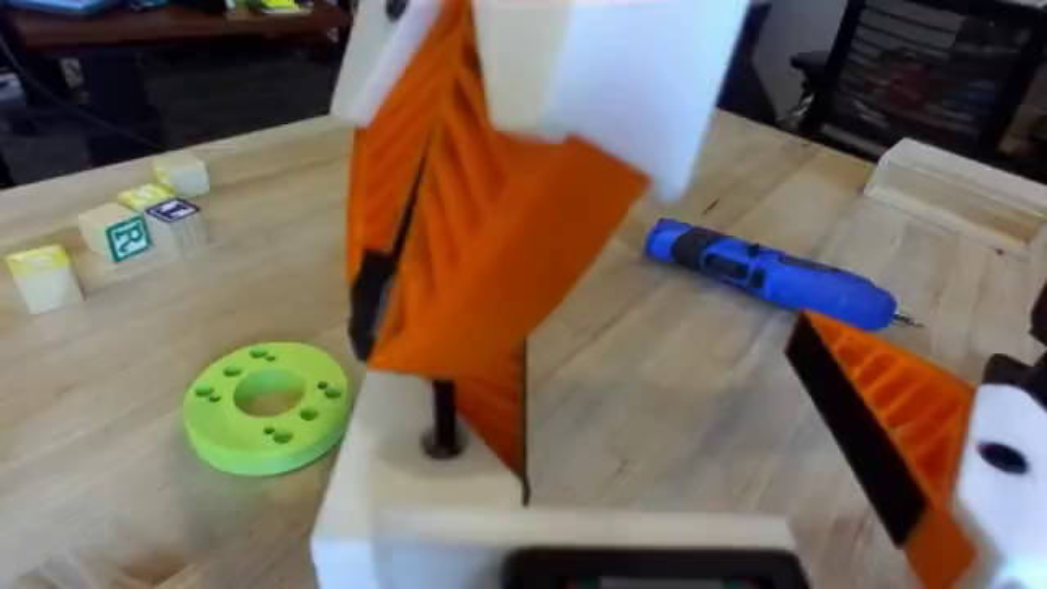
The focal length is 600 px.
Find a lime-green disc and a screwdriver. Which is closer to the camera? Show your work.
Lime-green disc: at (252, 442), depth ≈ 31.8 cm
Screwdriver: at (782, 278), depth ≈ 50.0 cm
Comparison: 31.8 < 50.0
Closer to the camera: lime-green disc
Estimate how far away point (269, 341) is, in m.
0.41
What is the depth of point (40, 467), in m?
0.31
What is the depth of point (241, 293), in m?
0.44
